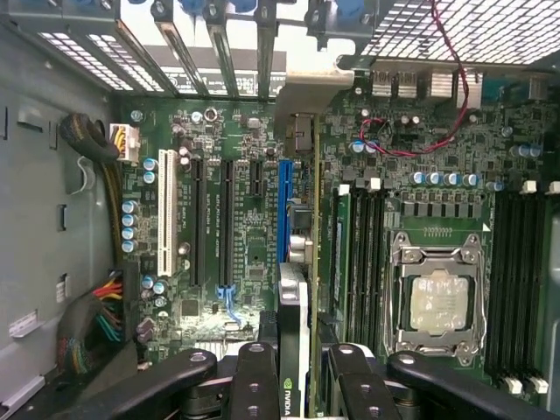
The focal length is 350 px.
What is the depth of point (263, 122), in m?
0.246
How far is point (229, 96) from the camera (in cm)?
23.8
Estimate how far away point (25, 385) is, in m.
0.157
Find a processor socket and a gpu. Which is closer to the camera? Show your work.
Processor socket: at (435, 303), depth ~ 25.3 cm
Gpu: at (296, 306), depth ~ 12.6 cm
Comparison: 12.6 < 25.3
Closer: gpu
